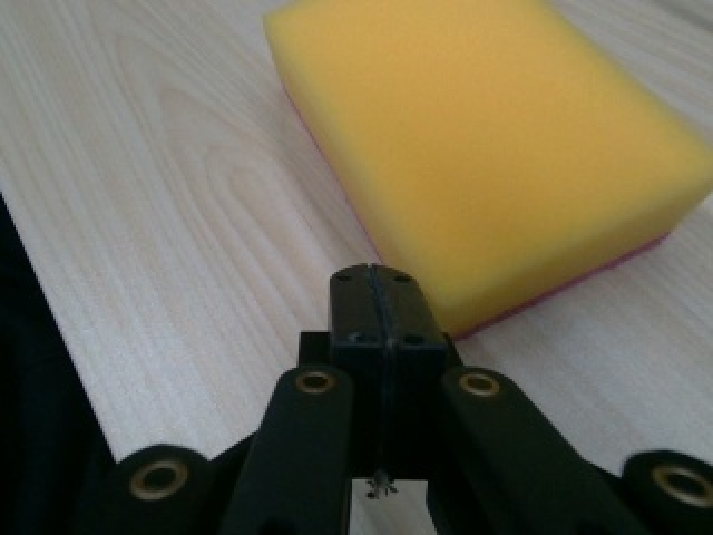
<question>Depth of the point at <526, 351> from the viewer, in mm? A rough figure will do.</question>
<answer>124 mm.</answer>
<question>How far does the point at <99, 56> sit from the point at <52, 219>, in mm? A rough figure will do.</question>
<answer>77 mm.</answer>
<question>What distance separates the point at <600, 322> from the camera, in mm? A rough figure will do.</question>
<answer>125 mm.</answer>
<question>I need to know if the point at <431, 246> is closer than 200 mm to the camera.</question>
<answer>Yes.</answer>
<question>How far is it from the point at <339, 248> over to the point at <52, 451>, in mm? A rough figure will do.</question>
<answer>161 mm.</answer>
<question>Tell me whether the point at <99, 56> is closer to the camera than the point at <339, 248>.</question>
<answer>No.</answer>
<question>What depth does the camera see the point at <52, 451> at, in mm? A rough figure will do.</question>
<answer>197 mm.</answer>
